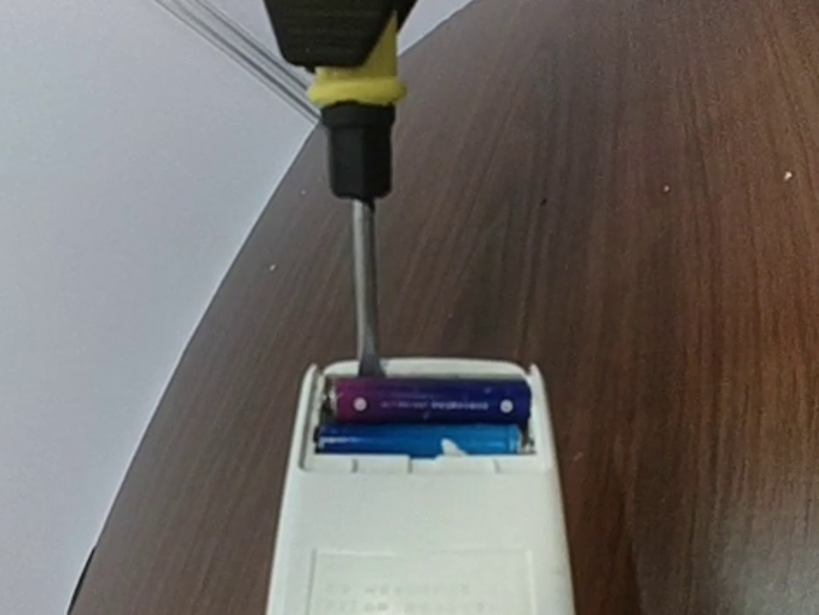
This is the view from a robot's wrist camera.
Measure longest side of the battery @ (355, 401). I need it in centimetres. Leave out the unit. -> 4.2
What distance separates the battery @ (355, 401) from the camera in centimetres? Leave out the unit. -> 11.8
